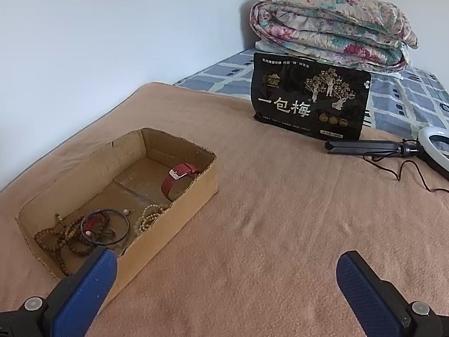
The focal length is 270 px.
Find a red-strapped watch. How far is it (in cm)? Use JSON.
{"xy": [182, 170], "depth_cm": 34.2}
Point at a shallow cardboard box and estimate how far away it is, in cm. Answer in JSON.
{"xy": [125, 174], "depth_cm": 42.8}
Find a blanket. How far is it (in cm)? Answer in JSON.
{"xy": [333, 27], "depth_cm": 94.4}
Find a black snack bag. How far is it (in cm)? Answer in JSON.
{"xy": [304, 96], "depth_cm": 48.9}
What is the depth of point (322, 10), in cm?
90.0
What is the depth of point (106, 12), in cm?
52.5
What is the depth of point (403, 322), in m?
0.058
